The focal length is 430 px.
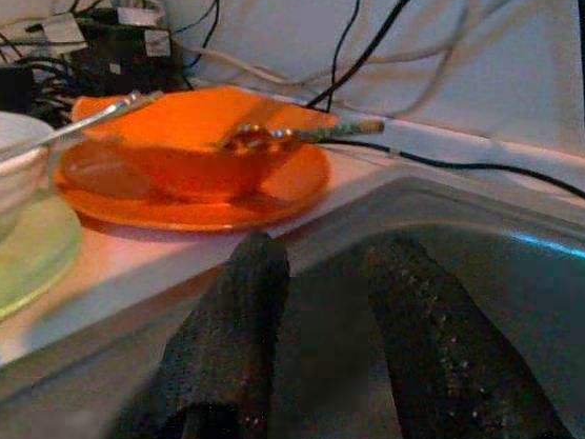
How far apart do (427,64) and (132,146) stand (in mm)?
295

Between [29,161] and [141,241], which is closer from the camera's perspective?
[29,161]

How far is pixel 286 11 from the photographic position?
0.50 m

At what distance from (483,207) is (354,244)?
0.13 meters

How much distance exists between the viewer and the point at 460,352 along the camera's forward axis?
2.50 inches

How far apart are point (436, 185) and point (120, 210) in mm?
266

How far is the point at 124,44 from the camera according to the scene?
23.15 inches

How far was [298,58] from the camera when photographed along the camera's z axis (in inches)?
19.99

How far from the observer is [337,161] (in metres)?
0.43

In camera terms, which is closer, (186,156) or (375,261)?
(375,261)

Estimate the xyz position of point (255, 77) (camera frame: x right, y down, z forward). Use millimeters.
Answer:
(-51, -191, 563)

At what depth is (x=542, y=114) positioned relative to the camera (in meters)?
0.36

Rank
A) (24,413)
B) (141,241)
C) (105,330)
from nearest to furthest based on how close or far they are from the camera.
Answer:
(24,413) < (105,330) < (141,241)

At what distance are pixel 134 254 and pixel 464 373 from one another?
0.23 m

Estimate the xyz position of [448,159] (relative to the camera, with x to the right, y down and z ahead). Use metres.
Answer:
(0.158, -0.061, 0.422)

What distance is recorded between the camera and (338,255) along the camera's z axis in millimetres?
279

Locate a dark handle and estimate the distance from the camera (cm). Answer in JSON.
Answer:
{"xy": [301, 134], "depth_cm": 24.2}

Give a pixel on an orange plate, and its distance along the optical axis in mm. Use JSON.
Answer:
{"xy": [281, 190], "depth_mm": 337}

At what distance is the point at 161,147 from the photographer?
0.824 feet
